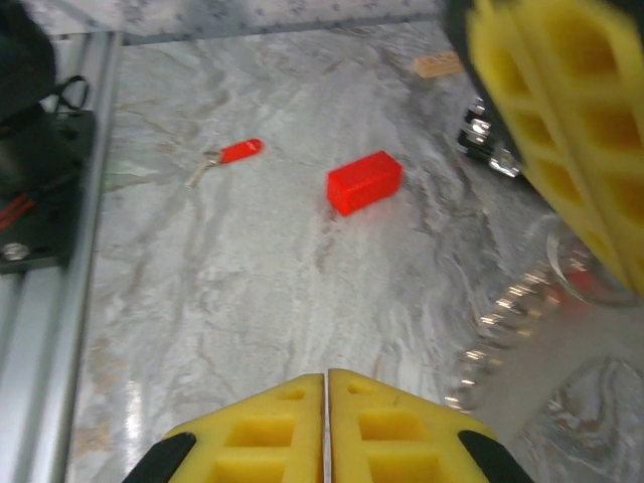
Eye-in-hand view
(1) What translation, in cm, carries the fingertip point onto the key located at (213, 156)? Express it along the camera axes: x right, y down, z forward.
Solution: -10.6, -11.7, 28.1
